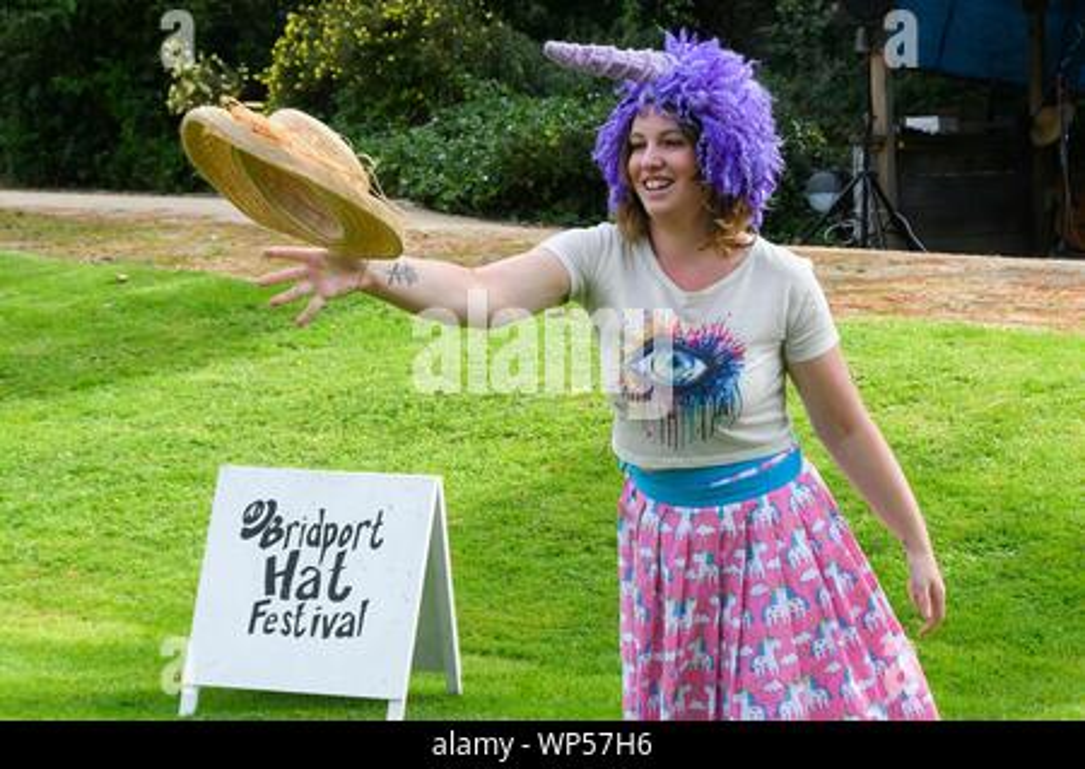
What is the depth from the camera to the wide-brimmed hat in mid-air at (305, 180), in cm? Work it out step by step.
Opposite edges: (180, 138), (400, 215)
True span across the view ≈ 41.9 cm
Span in the image = √((400 − 180)² + (215 − 138)²) = 233 px
Focal length ≈ 2130 px
Distance = focal length × true span ÷ span in the image = 2130 × 41.9 ÷ 233 = 383.0 cm
